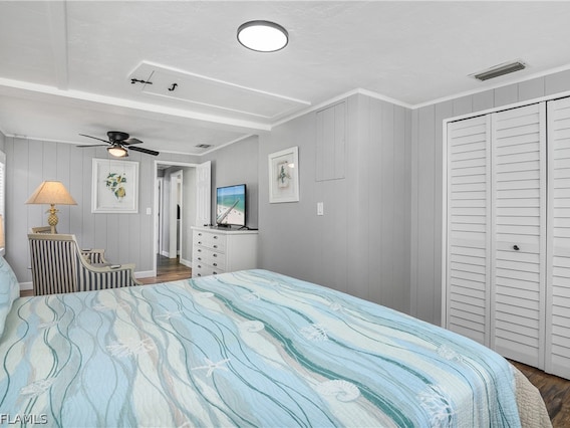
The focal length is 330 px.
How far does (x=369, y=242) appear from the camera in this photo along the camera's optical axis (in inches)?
121

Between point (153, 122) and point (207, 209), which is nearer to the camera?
point (153, 122)

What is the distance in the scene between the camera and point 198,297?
6.04ft

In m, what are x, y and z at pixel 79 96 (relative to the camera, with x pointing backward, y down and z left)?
(-3.10, -1.06, 1.86)

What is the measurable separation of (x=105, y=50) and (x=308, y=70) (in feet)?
4.71

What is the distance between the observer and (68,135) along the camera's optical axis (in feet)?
16.2

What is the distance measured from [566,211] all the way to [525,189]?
1.06 feet

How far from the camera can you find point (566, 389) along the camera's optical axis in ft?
7.45

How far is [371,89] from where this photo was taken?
2.98 metres

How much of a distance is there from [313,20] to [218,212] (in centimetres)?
394

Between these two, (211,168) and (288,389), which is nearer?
(288,389)

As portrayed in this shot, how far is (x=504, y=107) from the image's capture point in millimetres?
2734

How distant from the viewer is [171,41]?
2183 millimetres

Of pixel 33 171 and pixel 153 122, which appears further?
pixel 33 171

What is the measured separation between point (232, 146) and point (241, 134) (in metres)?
0.65

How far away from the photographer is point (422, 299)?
3328mm

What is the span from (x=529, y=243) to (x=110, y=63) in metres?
3.52

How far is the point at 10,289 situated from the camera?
60.3 inches

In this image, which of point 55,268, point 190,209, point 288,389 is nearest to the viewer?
point 288,389

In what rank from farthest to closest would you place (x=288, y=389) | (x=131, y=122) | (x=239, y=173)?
(x=239, y=173), (x=131, y=122), (x=288, y=389)

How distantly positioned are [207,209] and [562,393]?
200 inches

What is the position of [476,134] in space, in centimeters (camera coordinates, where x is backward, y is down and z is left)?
(-294, -72, -172)

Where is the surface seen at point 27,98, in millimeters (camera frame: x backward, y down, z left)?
(-3027, -1014, 2267)
